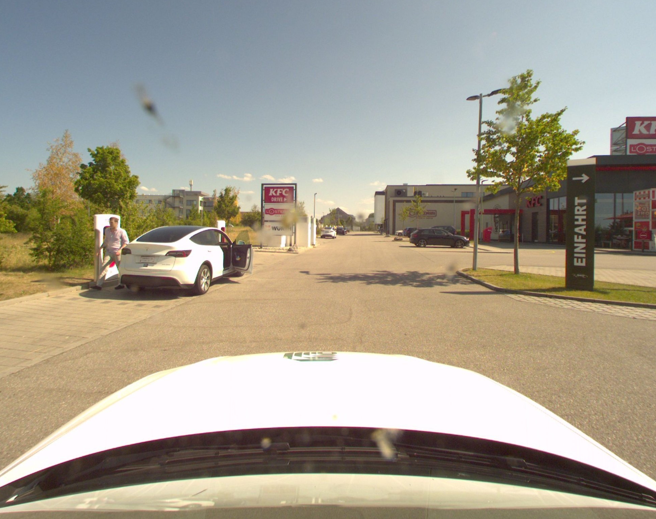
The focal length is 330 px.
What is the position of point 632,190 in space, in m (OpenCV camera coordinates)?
(22.32, -5.12, 25.42)

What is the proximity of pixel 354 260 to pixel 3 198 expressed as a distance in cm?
2956

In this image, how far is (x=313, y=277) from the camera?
34.1 ft

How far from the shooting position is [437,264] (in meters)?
14.1

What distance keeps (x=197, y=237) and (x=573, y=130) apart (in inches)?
408

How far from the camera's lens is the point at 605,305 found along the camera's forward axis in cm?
694

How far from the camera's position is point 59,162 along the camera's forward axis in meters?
25.0

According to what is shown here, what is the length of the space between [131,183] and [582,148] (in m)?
18.2

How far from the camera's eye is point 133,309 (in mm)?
6301

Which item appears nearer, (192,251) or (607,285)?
(192,251)

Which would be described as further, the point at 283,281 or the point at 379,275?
the point at 379,275

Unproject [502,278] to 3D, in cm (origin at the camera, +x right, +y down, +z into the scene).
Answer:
(493, 49, 984)

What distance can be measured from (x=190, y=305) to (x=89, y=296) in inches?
99.0

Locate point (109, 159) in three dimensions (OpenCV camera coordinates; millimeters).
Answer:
(-11085, -4982, 15424)

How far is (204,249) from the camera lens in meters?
7.83

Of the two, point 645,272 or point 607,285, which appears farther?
point 645,272

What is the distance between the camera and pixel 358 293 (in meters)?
7.81

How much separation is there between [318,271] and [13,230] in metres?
8.33

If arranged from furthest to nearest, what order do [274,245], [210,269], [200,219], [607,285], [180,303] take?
[200,219], [274,245], [607,285], [210,269], [180,303]

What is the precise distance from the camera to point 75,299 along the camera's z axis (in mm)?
6680

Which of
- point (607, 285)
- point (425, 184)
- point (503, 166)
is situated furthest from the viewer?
point (425, 184)

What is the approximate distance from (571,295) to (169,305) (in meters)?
8.59

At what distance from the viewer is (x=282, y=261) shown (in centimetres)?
1527
